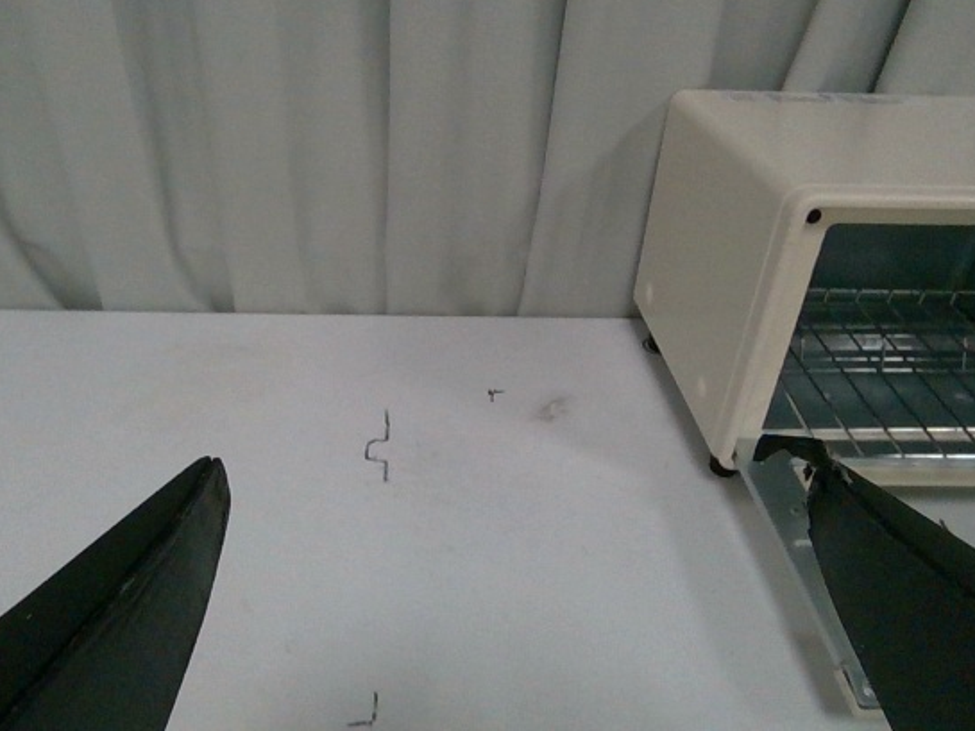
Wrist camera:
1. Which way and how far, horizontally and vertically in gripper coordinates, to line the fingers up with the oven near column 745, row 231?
Right: 159 millimetres, down: 87 millimetres.
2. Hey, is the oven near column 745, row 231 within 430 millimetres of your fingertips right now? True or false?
True.
